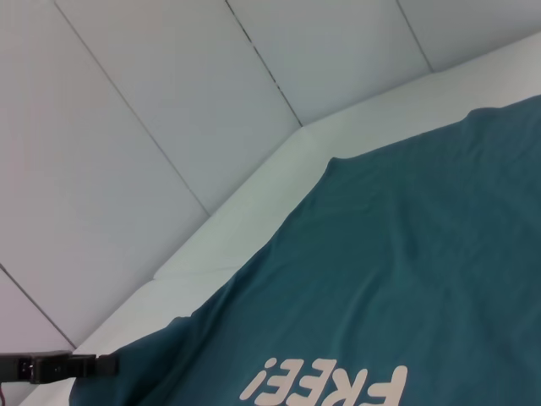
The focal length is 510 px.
front-most of the shirt at (407, 288), the point at (309, 261): the shirt at (407, 288)
the tabletop at (254, 228) compared to the point at (161, 172), nearer: the tabletop at (254, 228)
nearer the camera, the point at (445, 316) or the point at (487, 50): the point at (445, 316)
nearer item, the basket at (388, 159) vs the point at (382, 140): basket not visible
